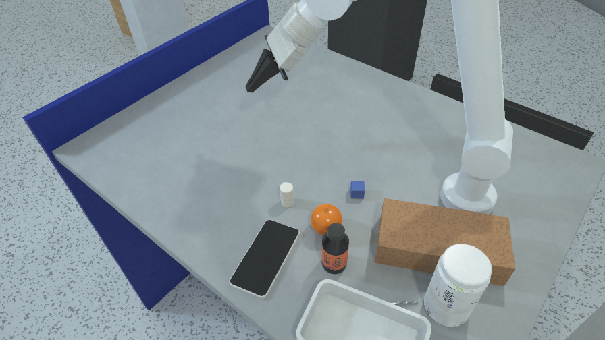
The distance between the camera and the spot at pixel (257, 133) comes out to 1.073 m.
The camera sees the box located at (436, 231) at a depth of 0.782 m.
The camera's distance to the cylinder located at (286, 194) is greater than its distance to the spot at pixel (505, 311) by 0.138 m.
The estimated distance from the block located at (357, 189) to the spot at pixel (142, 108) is 0.642 m.
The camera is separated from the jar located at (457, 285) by 0.629 m.
